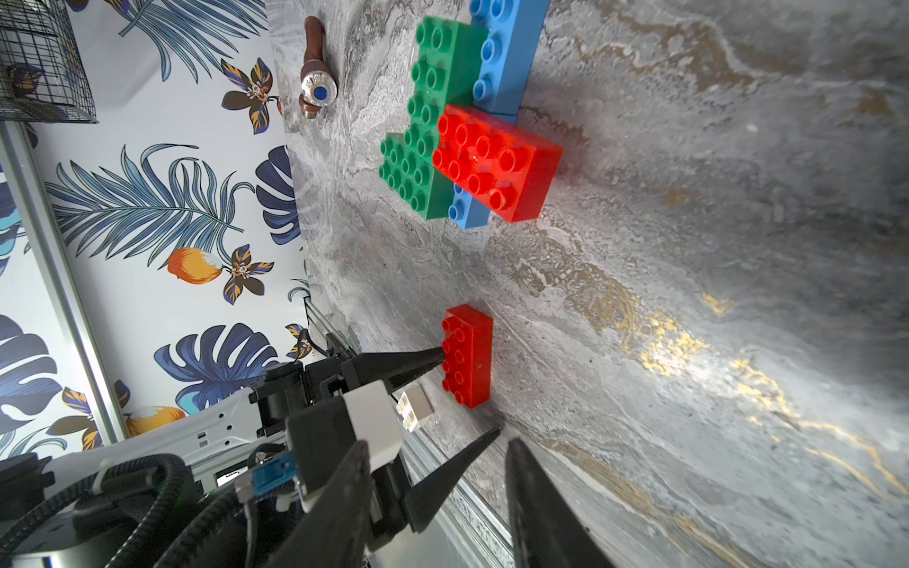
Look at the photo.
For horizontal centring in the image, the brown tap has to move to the right.
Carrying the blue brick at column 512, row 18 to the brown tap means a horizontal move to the left in the frame.
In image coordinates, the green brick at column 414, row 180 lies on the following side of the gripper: left.
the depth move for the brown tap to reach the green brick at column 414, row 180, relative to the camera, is closer
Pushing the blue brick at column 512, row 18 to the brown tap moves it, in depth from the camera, farther
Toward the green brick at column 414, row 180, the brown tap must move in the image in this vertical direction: down.
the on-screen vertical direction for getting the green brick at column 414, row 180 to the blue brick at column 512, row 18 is up
